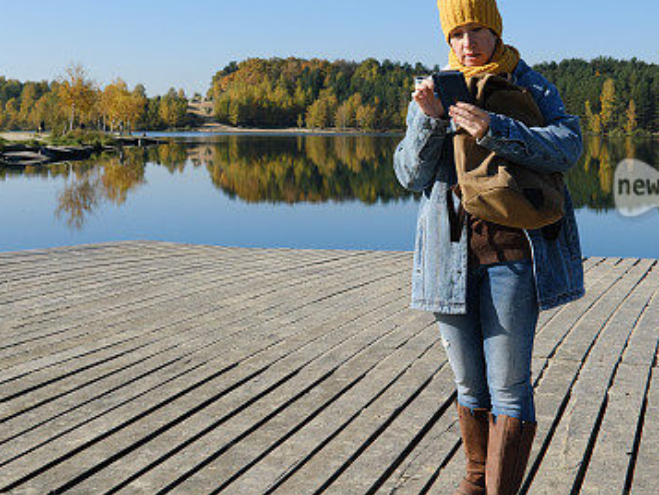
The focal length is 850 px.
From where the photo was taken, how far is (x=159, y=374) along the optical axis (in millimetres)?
4435

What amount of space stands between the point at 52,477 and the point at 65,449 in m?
0.26

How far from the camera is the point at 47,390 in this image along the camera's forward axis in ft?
13.6

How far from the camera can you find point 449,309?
246cm

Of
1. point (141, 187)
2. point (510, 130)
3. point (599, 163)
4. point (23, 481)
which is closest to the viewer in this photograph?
point (510, 130)

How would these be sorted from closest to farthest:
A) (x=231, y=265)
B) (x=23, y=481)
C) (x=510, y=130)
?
1. (x=510, y=130)
2. (x=23, y=481)
3. (x=231, y=265)

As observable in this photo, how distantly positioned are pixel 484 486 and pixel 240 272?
5400 millimetres

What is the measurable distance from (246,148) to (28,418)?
72549mm

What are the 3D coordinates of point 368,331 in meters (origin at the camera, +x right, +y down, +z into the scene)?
(0.24, 0.53, 5.47)

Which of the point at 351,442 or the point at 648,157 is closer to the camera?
the point at 351,442

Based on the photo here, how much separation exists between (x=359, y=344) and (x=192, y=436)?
69.4 inches

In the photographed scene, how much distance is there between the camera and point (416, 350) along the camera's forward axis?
4.96 metres

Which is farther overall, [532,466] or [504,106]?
[532,466]

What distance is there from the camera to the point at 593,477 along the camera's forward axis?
3142 millimetres

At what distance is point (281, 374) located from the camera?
4457 millimetres

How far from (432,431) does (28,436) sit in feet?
5.52

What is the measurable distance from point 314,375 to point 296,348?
60 centimetres

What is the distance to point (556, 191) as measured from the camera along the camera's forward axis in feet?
7.83

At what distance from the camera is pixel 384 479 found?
3.12 m

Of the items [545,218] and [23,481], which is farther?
[23,481]

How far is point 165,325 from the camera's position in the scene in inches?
219

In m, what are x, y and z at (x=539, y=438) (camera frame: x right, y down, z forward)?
(0.85, 0.77, 3.55)

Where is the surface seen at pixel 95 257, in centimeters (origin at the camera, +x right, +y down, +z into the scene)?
(-238, 10, 849)
